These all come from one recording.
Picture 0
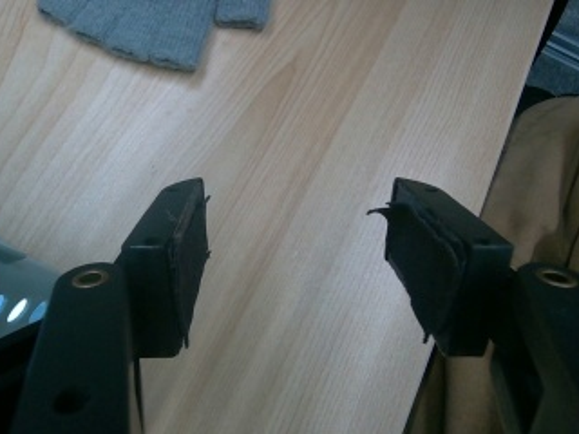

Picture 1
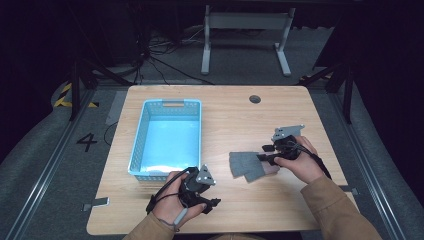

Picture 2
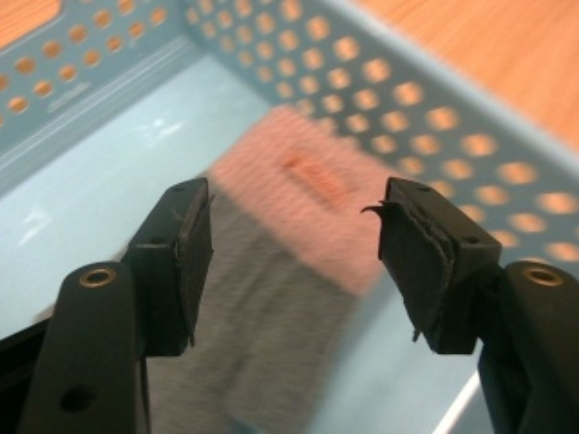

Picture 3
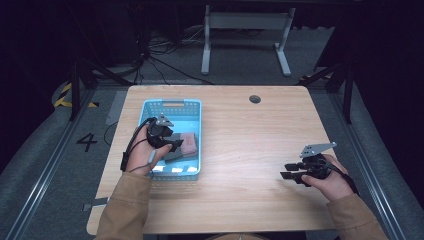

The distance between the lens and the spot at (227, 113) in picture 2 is 22.3 centimetres.
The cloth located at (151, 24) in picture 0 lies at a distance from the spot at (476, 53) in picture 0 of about 18.5 centimetres.
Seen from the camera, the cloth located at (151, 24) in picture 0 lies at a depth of 20.4 centimetres.
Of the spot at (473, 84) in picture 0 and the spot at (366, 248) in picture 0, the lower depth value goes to the spot at (366, 248) in picture 0.
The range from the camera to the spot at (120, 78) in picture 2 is 22.1 centimetres.
